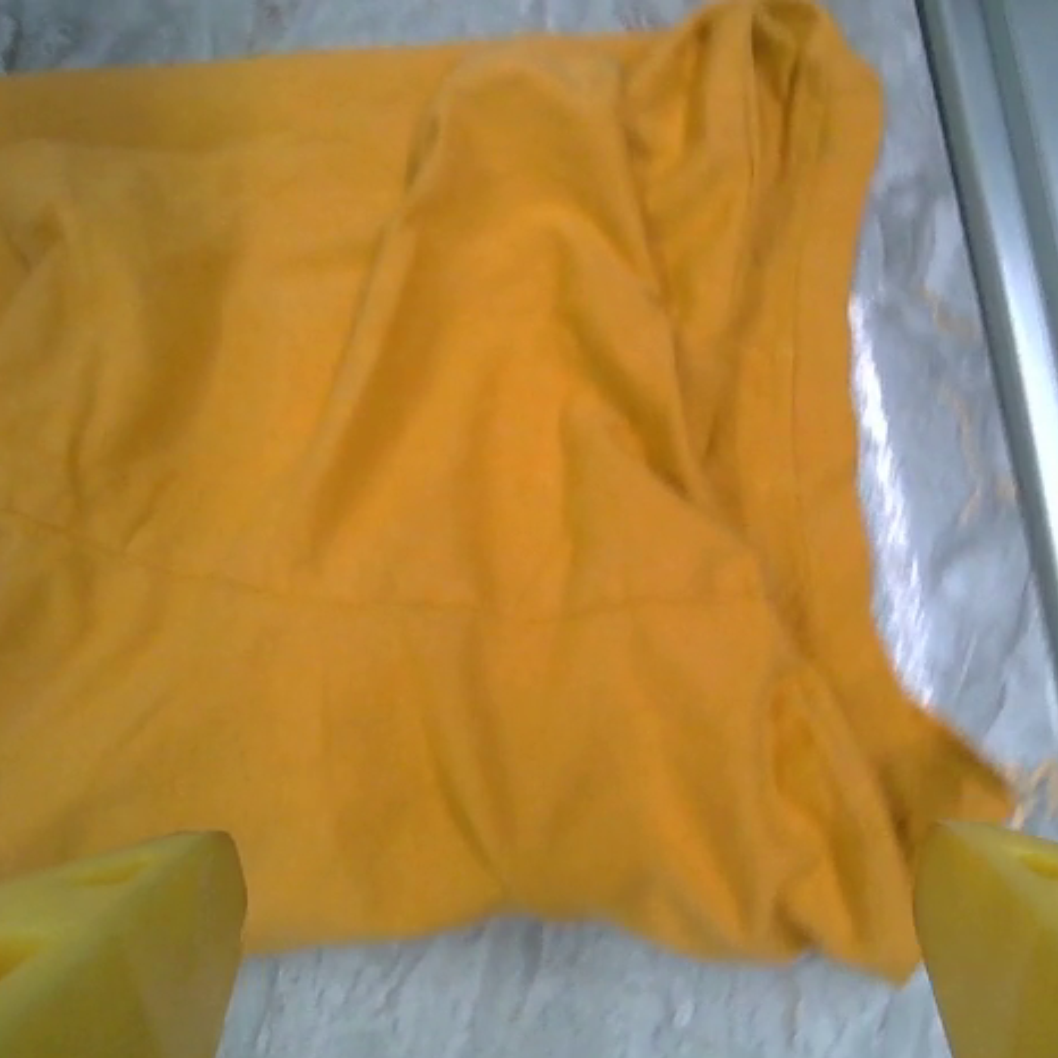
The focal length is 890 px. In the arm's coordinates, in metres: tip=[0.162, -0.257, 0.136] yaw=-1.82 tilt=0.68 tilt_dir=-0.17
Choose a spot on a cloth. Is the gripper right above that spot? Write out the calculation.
Cloth: at (373, 511)
Spot straight below the gripper: (606, 822)
Gap right in the picture: about -0.053 m
Gap up in the picture: about 0.069 m
Picture right, in the arm's axes = (cos(yaw), sin(yaw)) = (cos(-1.82), sin(-1.82)) = (-0.247, -0.969)
Picture up, in the arm's axes = (-sin(yaw), cos(yaw)) = (0.969, -0.247)
Move = gap right * picture right + gap up * picture up = -0.053 * (-0.247, -0.969) + 0.069 * (0.969, -0.247) = (0.080, 0.034) m
New position = tip + move = (0.162, -0.257) + (0.080, 0.034) = (0.242, -0.223) m
Distance to move = sqrt(0.080^2 + 0.034^2) = 0.087 m
Lined up (within 0.02 m)? 0.087 >= 0.02, so no
